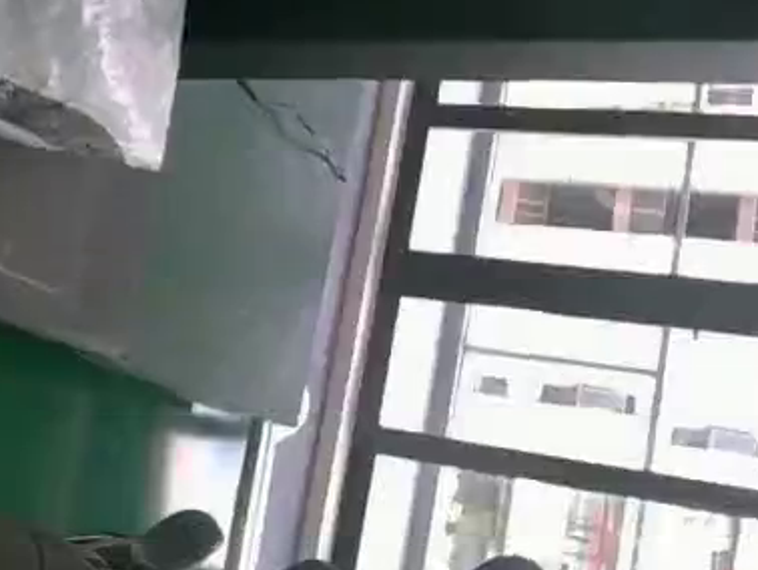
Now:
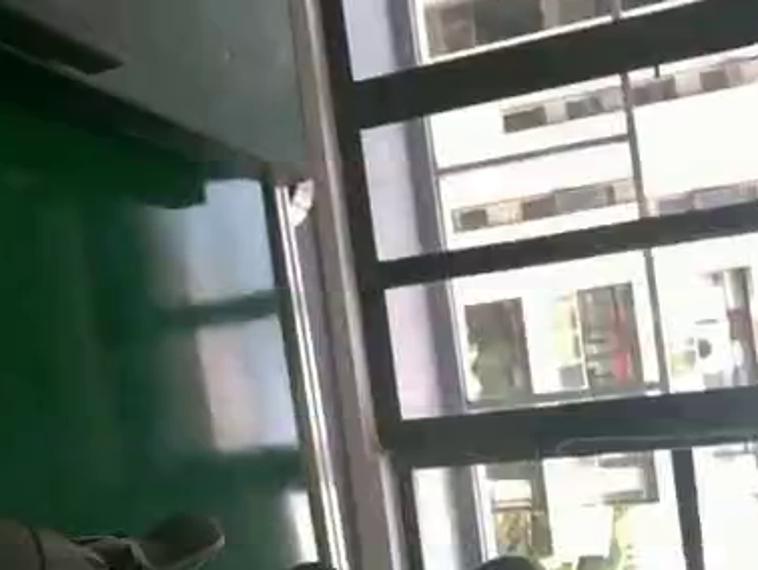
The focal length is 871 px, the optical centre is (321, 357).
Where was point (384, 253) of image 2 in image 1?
[387, 421]
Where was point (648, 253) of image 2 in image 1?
[643, 503]
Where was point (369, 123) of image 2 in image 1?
[412, 293]
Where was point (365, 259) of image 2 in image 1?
[366, 423]
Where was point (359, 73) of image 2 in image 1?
[417, 244]
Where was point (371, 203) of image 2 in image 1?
[391, 368]
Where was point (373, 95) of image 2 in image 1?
[424, 268]
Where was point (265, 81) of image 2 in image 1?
[280, 332]
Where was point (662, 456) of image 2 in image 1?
out of view
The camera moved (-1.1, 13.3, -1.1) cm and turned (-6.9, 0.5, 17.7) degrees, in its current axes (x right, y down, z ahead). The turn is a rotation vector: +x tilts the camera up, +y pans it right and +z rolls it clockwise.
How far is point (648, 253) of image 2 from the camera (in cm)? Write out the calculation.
In image 1: (643, 503)
Lens distortion: small
With the camera's turn undone = (643, 503) rotated by (6.9, -0.5, -17.7) degrees = (645, 296)
Shift in y = 296 - 253 = 43 px
Pixels from centre = 296 - 357 = -61 px
Depth = (focal length * move down - pixels from centre * move ahead) / shift = (871 * 13.3 - (-61) * (-1.1)) / 43 = (11584.3 - 67.1) / 43 = 11517.2 / 43 = 267.8 cm
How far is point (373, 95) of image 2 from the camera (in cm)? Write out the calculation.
In image 1: (424, 268)
Lens distortion: small
With the camera's turn undone = (424, 268) rotated by (6.9, -0.5, -17.7) degrees = (370, 135)
Shift in y = 135 - 95 = 40 px
Pixels from centre = 135 - 357 = -222 px
Depth = (focal length * move down - pixels from centre * move ahead) / shift = (871 * 13.3 - (-222) * (-1.1)) / 40 = (11584.3 - 244.2) / 40 = 11340.1 / 40 = 283.5 cm
